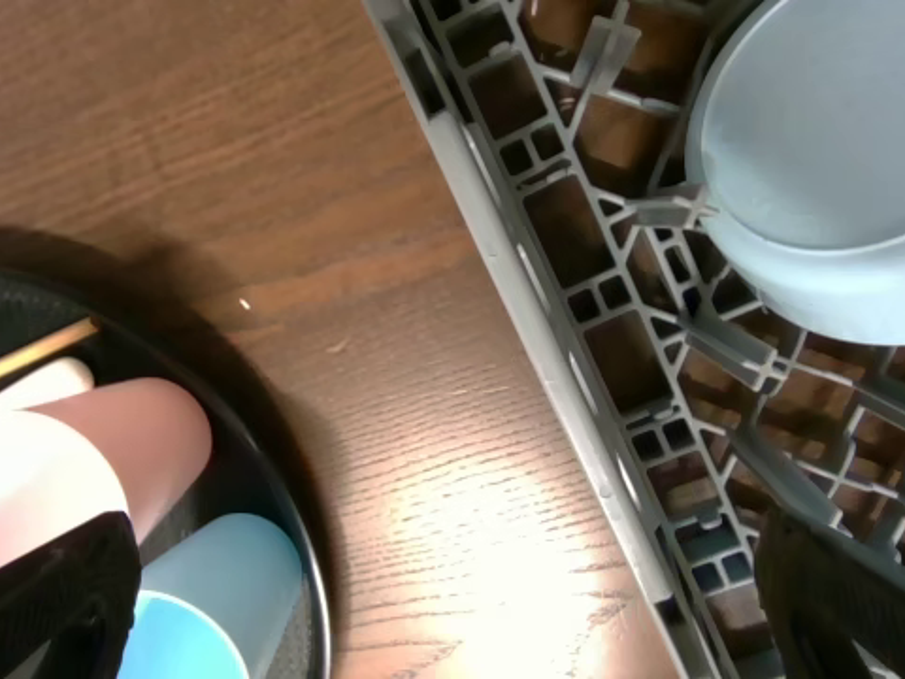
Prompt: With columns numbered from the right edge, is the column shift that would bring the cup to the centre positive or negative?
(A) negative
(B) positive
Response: (A) negative

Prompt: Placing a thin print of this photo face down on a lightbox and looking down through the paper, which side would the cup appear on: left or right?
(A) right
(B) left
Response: (A) right

